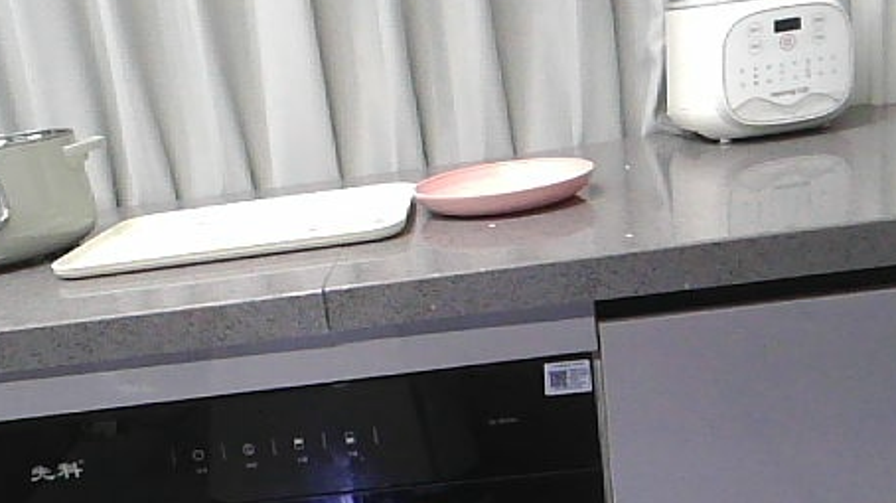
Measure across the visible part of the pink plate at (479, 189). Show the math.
Real span ≈ 18.0 cm
Edge pixels: (417, 197), (590, 177)
Span in pixels = √((590 − 417)² + (197 − 177)²) = 174 px
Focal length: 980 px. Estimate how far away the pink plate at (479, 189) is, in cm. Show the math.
Depth = focal length × real span ÷ span in pixels = 980 × 18.0 ÷ 174 = 101.4 cm
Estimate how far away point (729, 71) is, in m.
1.156
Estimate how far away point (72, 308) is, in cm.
89.5
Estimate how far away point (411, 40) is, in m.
1.378
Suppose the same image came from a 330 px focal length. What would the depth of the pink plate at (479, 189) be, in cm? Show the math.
Depth = focal length × real span ÷ span in pixels = 330 × 18.0 ÷ 174 = 34.1 cm
